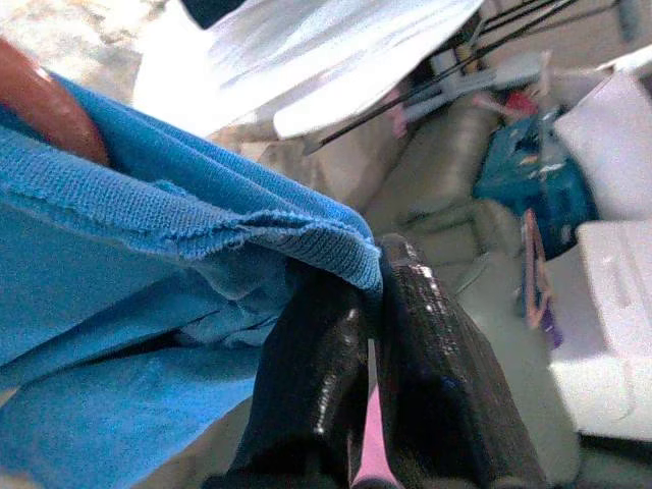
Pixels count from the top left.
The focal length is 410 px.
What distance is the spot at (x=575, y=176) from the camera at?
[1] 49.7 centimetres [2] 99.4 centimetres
[2]
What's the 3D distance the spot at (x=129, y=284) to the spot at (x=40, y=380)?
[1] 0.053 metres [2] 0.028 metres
[1]
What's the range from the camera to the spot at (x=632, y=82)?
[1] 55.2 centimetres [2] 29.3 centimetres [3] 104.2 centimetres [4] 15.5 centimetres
[3]
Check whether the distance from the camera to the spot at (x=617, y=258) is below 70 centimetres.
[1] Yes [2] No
[2]
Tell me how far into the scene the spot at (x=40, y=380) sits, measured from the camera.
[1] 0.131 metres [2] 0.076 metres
[1]
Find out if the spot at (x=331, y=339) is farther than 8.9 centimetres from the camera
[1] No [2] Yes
[1]
